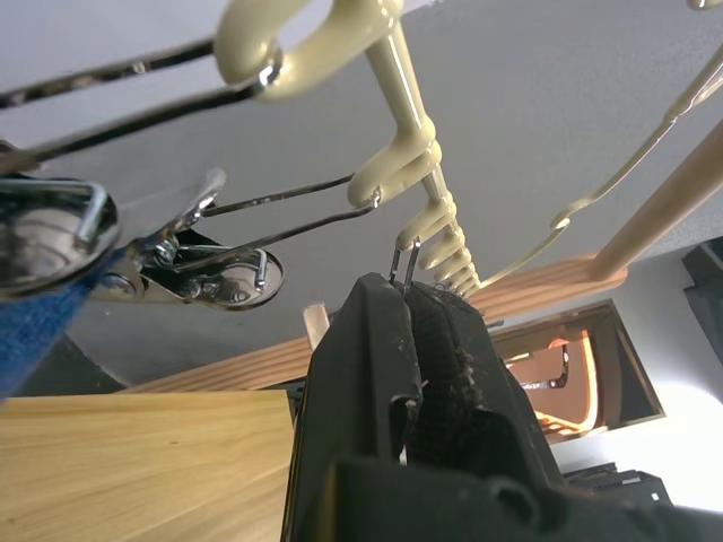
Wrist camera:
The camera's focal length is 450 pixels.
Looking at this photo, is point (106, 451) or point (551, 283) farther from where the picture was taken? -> Point (551, 283)
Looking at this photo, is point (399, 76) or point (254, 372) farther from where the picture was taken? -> Point (254, 372)
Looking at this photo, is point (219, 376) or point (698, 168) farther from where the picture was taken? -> Point (219, 376)
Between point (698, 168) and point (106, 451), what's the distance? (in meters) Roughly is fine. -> Around 0.49 meters
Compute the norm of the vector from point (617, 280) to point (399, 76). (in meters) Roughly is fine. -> Around 0.57 meters
